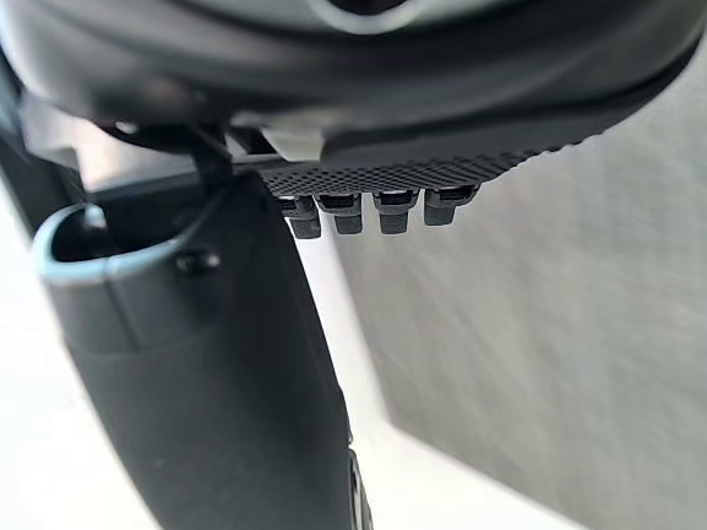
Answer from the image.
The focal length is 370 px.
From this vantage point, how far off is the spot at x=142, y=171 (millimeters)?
51 millimeters
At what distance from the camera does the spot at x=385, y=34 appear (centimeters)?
4.4 centimeters
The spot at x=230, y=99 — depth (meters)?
0.048 meters
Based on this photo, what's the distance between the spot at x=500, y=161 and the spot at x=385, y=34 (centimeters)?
3.9 centimeters
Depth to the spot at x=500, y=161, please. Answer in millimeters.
73 millimeters
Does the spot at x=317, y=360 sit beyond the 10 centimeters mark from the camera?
No
